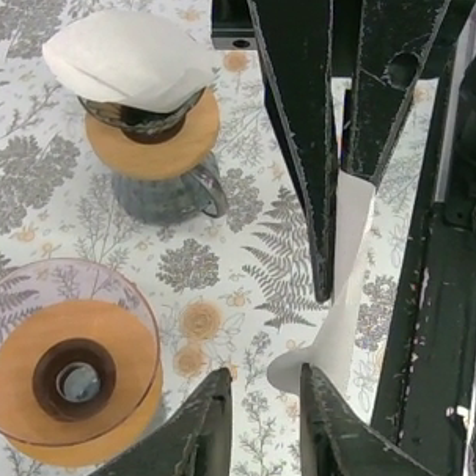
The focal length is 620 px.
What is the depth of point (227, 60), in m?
0.713
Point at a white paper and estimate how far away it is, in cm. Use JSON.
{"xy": [134, 58], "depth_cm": 48.6}
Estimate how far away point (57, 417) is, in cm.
42.1
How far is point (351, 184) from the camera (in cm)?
17.3
